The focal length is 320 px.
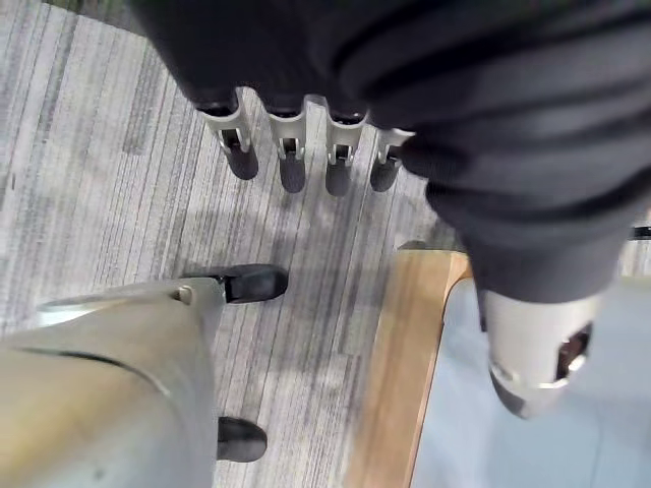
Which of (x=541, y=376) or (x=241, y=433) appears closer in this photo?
(x=541, y=376)

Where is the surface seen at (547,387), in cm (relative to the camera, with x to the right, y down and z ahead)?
(5.8, 3.4, 8.5)

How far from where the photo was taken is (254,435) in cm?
60.7

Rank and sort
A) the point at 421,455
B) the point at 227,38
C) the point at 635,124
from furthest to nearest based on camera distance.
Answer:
the point at 421,455 → the point at 227,38 → the point at 635,124

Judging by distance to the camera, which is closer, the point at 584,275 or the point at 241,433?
the point at 584,275

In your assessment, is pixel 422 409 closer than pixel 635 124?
No

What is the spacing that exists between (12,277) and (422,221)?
72.6cm

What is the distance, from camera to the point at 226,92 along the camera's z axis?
0.297ft

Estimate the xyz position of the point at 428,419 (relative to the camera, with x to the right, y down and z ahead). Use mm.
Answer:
(150, 247, 500)

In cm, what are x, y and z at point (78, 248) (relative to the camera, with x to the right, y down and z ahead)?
(-42.5, -2.2, 53.5)

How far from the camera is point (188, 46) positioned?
0.071 m

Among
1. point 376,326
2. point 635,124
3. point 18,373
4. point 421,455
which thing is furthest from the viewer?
point 376,326

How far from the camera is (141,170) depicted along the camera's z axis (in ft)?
1.773

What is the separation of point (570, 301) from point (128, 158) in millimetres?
637

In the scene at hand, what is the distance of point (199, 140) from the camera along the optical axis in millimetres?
554

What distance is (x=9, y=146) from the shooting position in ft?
1.659

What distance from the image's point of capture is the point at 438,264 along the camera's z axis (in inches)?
22.38

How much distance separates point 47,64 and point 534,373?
745 millimetres

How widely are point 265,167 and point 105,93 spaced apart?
0.277 metres

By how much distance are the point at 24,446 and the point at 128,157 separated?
55.8 cm

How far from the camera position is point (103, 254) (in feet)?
1.782

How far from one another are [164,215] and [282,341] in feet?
1.020

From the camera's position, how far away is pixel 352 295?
0.636 meters
